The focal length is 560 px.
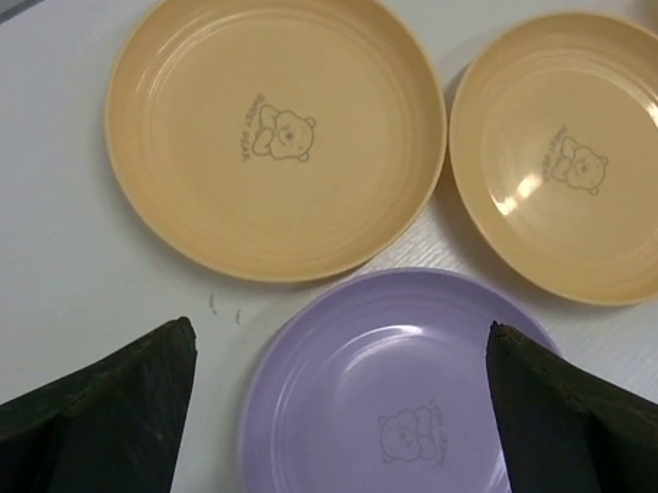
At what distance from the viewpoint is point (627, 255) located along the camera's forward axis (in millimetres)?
358

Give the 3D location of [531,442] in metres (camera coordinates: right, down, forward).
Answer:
(0.040, 0.039, 0.107)

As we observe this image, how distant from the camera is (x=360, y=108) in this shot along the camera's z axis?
0.362m

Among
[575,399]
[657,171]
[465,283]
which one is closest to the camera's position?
[575,399]

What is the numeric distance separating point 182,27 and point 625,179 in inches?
11.99

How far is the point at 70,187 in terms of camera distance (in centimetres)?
34.2

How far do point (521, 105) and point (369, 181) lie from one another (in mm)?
119

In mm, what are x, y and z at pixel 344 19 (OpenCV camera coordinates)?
(11, -147, 368)

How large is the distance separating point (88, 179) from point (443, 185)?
21.7 cm

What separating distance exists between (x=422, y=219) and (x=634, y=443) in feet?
0.963

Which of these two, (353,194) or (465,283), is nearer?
(465,283)

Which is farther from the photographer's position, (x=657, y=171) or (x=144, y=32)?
(x=657, y=171)

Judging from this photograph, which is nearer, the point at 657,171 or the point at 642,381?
the point at 642,381

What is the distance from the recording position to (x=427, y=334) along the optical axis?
1.104 feet

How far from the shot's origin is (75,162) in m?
0.345

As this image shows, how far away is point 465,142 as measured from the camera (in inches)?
13.96

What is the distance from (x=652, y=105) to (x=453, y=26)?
15.1 centimetres

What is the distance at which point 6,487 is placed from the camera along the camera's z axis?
7.1cm

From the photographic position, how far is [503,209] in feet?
1.170

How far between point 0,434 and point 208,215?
0.267 metres

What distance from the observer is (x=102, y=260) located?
335 mm

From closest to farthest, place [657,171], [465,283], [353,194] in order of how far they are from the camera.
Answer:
[465,283]
[353,194]
[657,171]

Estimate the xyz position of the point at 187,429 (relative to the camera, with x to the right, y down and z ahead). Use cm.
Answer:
(-8.0, 10.3, 31.9)
